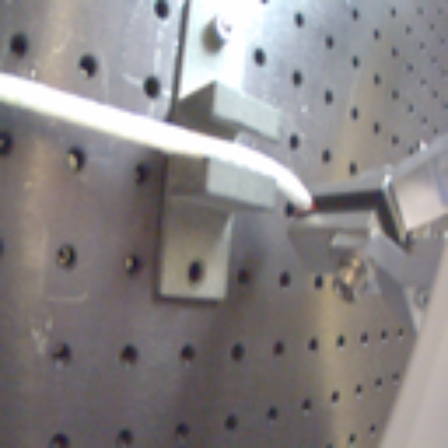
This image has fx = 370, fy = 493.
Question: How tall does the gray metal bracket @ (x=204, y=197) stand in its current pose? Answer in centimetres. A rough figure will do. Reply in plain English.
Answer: In this pose, the height of the gray metal bracket @ (x=204, y=197) is 3 centimeters.

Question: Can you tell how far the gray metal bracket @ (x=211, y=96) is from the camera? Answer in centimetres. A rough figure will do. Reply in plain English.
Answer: The range from the camera to the gray metal bracket @ (x=211, y=96) is 11 centimeters.

